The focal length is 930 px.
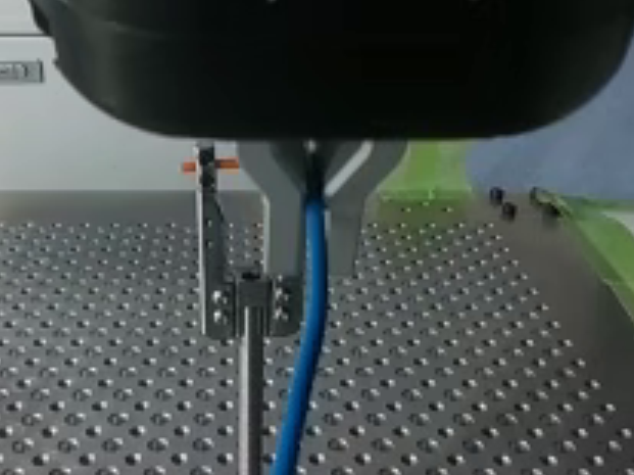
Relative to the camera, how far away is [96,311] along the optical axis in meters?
0.52

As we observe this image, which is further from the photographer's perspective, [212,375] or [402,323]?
[402,323]

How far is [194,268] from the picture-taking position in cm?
57.9

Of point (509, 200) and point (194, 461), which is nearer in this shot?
point (194, 461)

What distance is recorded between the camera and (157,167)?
1155 millimetres

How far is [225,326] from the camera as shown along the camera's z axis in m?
0.29

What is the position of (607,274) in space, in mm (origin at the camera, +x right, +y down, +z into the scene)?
(178, 22, 592)

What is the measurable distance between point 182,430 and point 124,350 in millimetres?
77

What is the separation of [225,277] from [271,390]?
0.591 ft

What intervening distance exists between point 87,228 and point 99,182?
21.26 inches

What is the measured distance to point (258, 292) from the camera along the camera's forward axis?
0.29 meters

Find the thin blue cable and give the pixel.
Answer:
[298,390]

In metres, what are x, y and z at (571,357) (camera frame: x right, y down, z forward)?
(0.131, 0.062, 0.498)

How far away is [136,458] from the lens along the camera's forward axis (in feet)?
1.33

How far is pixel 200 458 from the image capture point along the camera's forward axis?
0.40 m

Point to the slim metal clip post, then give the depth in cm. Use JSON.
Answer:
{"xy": [246, 314], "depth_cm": 29.4}

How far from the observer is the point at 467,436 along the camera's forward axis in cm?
42.9

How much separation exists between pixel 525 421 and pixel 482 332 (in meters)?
0.08

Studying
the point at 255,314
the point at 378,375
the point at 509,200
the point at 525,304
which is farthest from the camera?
the point at 509,200
